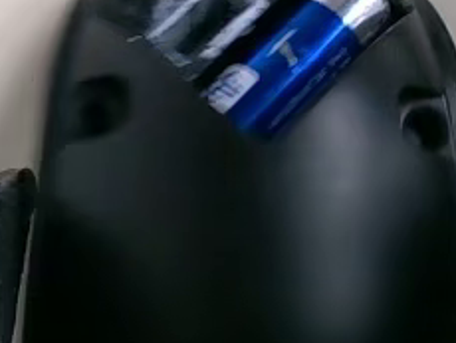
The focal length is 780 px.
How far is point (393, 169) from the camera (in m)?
0.103
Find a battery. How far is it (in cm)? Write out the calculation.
Location: (266, 92)
Opposite edges: (279, 29), (328, 84)
Span in the image = sqrt((328 - 279)**2 + (84 - 29)**2) = 74 px
True span ~ 1.0 cm
Distance = focal length * true span / span in the image = 780 * 1.0 / 74 = 10.5 cm
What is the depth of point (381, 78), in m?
0.108
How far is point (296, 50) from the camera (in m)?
0.107
